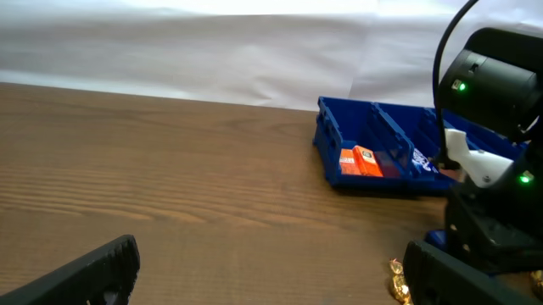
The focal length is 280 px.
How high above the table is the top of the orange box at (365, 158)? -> 4.0 centimetres
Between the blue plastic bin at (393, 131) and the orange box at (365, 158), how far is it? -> 5.7 centimetres
